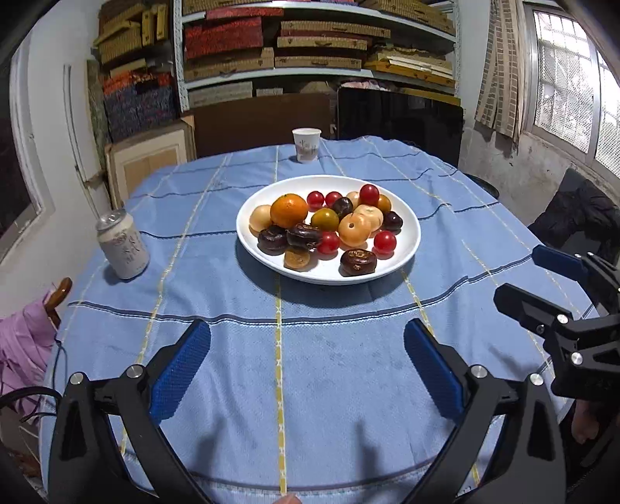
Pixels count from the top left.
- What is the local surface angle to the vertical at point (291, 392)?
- 90 degrees
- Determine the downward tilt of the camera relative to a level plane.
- 40 degrees
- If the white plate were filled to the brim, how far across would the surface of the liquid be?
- 246 mm
